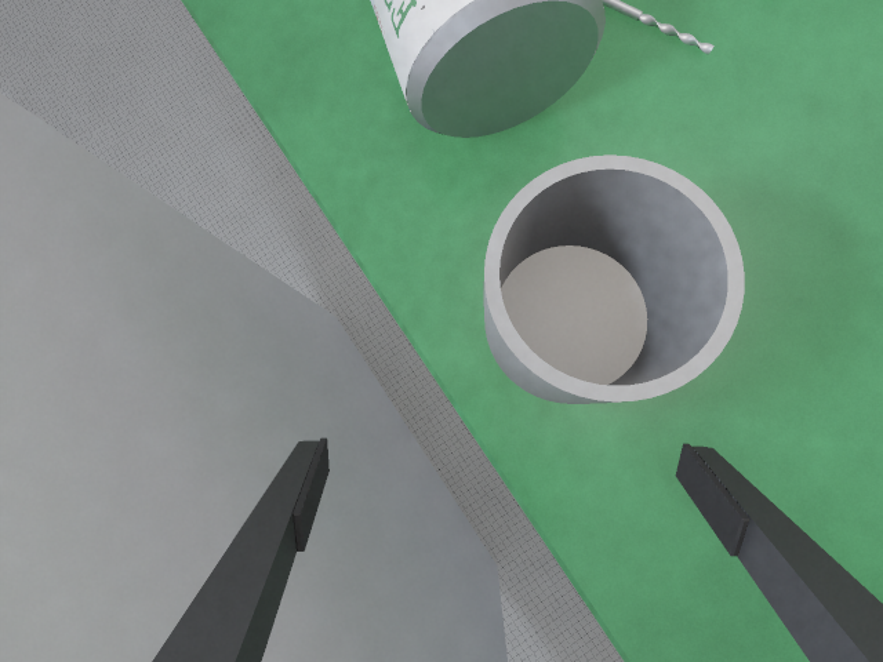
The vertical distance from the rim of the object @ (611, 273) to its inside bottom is 2.5 inches.
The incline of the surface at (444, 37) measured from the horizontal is 54 deg.
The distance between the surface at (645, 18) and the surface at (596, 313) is 5.2 inches.
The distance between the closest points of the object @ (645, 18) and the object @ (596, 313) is 3.8 inches.
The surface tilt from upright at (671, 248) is 0 deg.
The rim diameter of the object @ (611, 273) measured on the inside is 2.4 inches.
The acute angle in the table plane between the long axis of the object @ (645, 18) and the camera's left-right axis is 33 deg.
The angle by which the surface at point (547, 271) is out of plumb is 90 deg.
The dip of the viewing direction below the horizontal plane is 80 deg.
